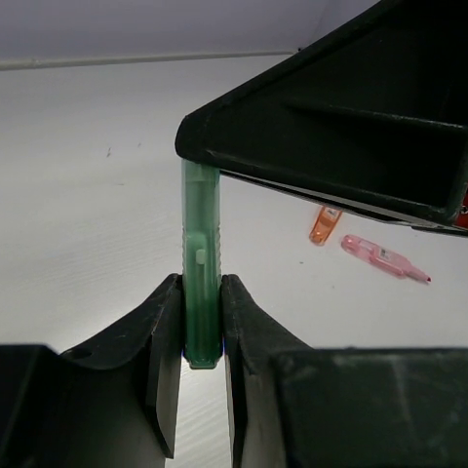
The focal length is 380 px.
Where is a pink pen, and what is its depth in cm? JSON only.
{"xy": [387, 260], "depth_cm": 46.2}
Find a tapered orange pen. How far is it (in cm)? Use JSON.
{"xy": [329, 216], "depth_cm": 47.8}
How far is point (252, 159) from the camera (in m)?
0.11
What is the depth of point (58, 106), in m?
0.50
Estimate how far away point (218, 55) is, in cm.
70.1
